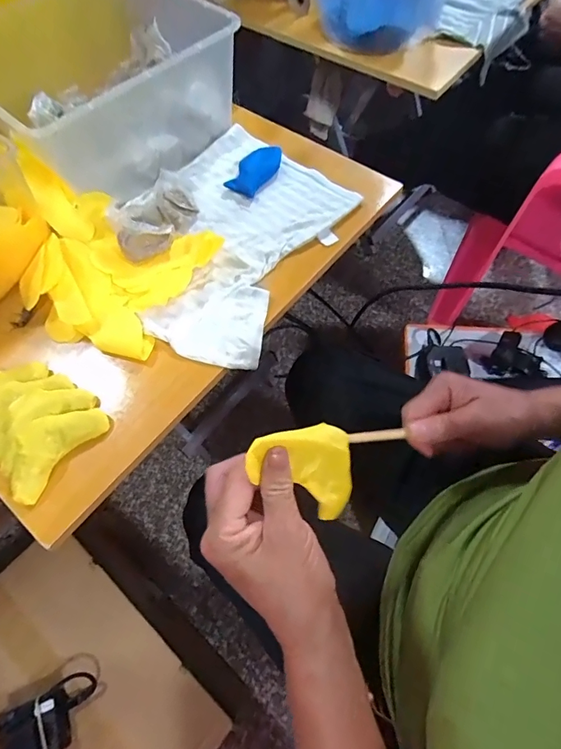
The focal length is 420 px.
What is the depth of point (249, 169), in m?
0.58
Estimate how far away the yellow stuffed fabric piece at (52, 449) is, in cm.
41.9
